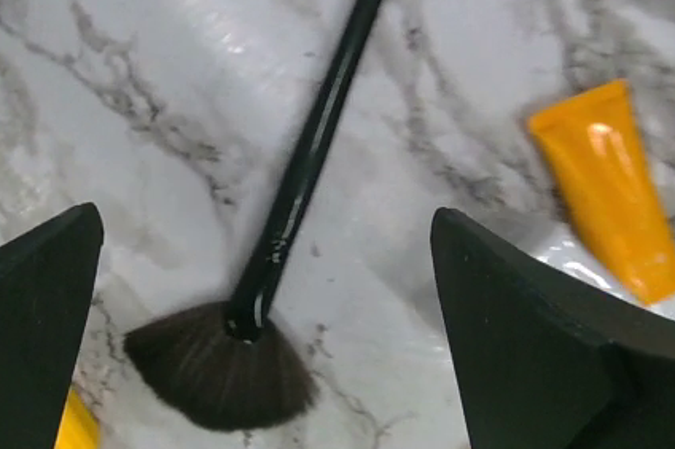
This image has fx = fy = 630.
**Question:** what's the forward distance to the orange tube from the fingertips along the approach axis
(in cm) Answer in a sentence.
**Answer:** The forward distance from the fingertips along the approach axis to the orange tube is 6.8 cm.

**Question:** how far till the fingertips are even with the black fan brush
(in cm) Answer in a sentence.
**Answer:** The approach-axis offset between the TCP and the black fan brush is 5.2 cm.

**Question:** Quick one: is the orange tube leftward of the tool tip? (Y/N)
**Answer:** N

